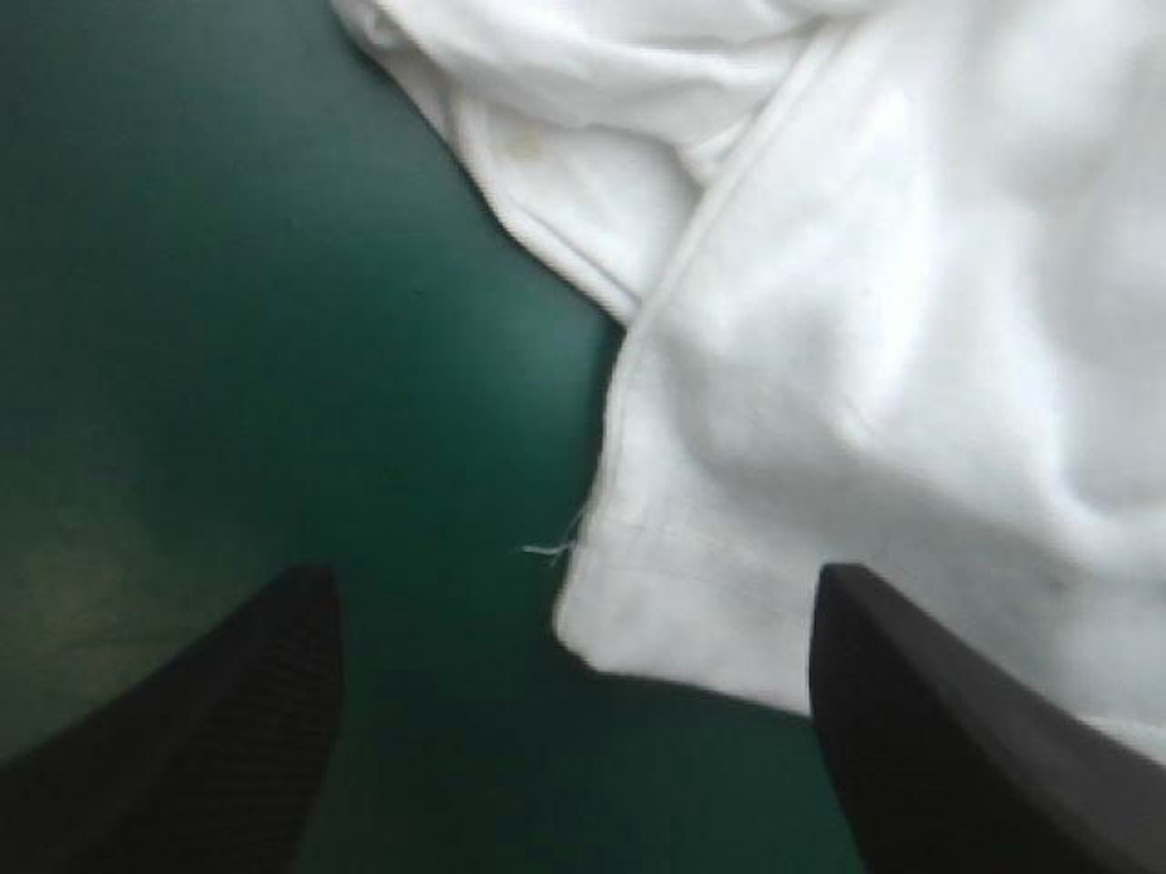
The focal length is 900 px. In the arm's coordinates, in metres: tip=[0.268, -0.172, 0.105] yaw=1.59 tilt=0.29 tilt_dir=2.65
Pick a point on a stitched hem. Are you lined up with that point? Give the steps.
Stitched hem: at (702, 547)
Where the gripper would land: (558, 562)
Offset right in the picture ≈ 0.024 m
Offset up in the picture ≈ 0.002 m
Picture right, in the arm's axes = (cos(yaw), sin(yaw)) = (cos(1.59), sin(1.59)) = (-0.019, 1.000)
Picture up, in the arm's axes = (-sin(yaw), cos(yaw)) = (-1.000, -0.019)
Move = offset right · picture right + offset up · picture up = 0.024 · (-0.019, 1.000) + 0.002 · (-1.000, -0.019) = (-0.002, 0.024) m
Target = tip + move = (0.268, -0.172) + (-0.002, 0.024) = (0.266, -0.148) m
Distance to move = √((-0.002)² + 0.024²) = 0.024 m
Lined up (within 0.02 m)? 0.024 ≥ 0.02, so no
